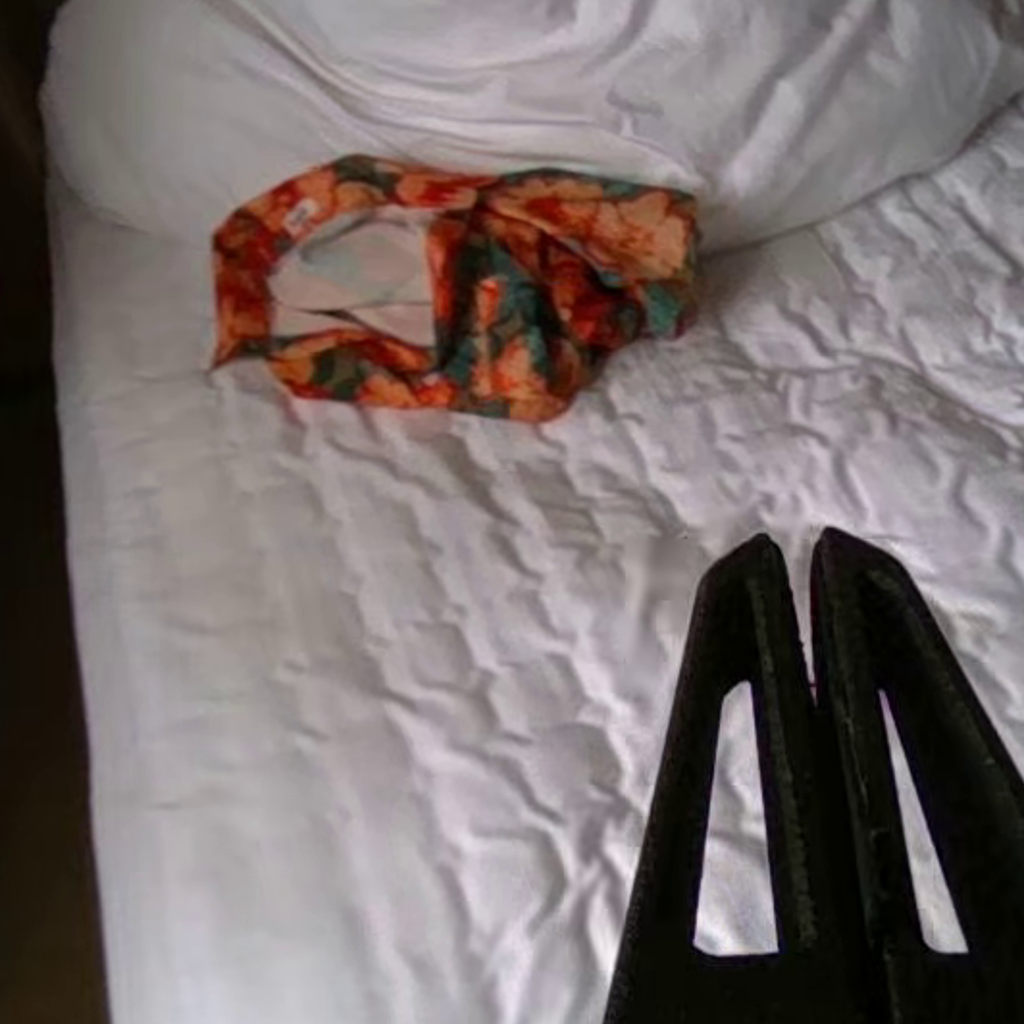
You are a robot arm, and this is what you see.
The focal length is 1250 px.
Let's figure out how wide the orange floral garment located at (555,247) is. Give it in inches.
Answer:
7.7
